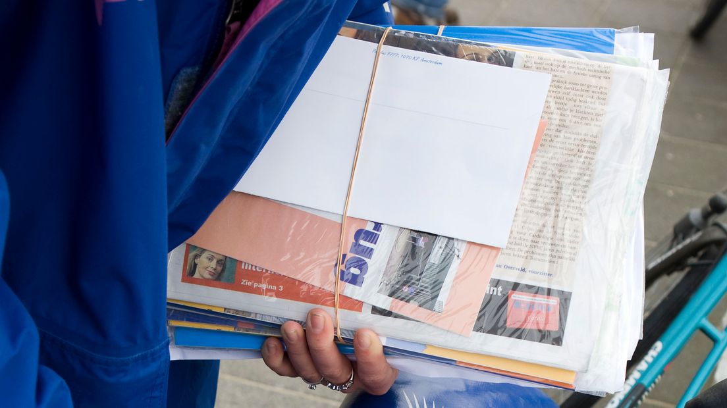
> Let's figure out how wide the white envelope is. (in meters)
approximately 0.135 m
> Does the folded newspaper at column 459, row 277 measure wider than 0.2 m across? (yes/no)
yes
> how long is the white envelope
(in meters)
approximately 0.208 m
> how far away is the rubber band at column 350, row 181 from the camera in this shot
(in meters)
approximately 0.773 m
